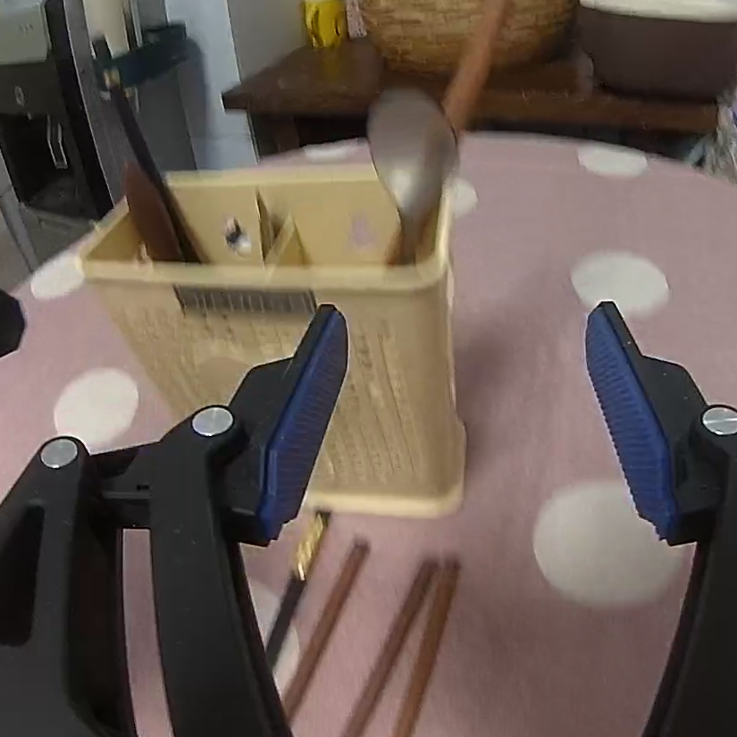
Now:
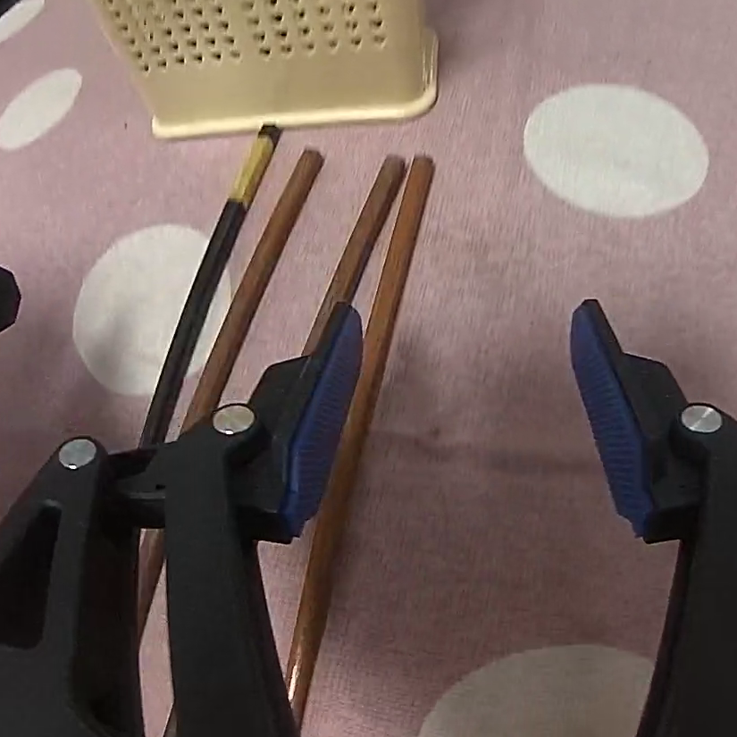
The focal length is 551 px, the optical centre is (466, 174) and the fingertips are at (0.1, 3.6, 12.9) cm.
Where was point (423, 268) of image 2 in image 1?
[451, 648]
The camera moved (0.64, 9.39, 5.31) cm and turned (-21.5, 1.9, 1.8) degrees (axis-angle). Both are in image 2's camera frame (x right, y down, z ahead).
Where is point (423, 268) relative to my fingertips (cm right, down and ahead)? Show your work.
In image 1: (451, 648)
Lens distortion: too large to triangulate
Depth ≈ 17.5 cm
Right of the camera = (x − centre x) × depth ÷ focal length = (423 − 466) × 17.5 ÷ 551 = -1.4 cm
Down from the camera = (y − centre y) × depth ÷ focal length = (268 − 174) × 17.5 ÷ 551 = 3.0 cm
Offset = (right, down, depth) − fingertips = (-1.4, 3.0, 17.5) − (0.1, 3.6, 12.9) = (-1.5, -0.6, 4.6) cm
Between the fingers? no
